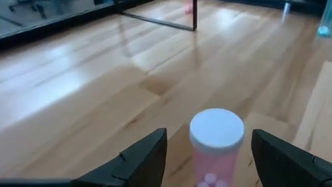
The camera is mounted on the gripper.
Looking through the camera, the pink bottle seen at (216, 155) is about 0.092 m away.
